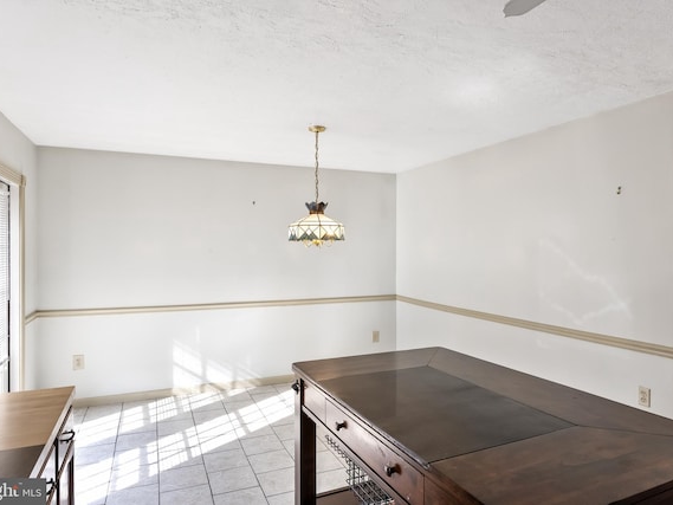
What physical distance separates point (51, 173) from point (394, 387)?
12.2 ft

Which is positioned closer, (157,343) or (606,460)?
(606,460)

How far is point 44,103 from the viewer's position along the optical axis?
8.99ft

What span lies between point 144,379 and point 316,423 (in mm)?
2853

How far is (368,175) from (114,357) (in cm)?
323

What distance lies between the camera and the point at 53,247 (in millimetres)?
3941

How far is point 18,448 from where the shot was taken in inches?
52.6

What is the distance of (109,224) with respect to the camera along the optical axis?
409 cm

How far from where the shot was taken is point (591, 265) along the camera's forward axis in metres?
2.89

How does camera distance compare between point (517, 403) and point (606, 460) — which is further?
point (517, 403)

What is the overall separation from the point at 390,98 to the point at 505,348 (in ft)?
7.29

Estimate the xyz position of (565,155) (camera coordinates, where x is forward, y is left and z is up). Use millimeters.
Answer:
(3070, -1619, 684)

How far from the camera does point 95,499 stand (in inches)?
100

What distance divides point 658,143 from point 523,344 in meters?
1.66

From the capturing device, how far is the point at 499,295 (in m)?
3.64

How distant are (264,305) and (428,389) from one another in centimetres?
310

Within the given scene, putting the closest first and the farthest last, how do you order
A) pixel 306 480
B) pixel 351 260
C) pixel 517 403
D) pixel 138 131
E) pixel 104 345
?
pixel 517 403
pixel 306 480
pixel 138 131
pixel 104 345
pixel 351 260

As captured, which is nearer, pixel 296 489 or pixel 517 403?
pixel 517 403

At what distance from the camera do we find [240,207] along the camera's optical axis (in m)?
4.53

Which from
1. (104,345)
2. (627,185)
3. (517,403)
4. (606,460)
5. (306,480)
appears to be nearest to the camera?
(606,460)

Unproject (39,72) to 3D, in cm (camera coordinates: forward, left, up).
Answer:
(225, 151, 91)

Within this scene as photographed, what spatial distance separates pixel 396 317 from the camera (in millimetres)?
5228

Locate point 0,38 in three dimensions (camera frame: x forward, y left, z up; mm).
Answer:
(1877, 1420, 906)
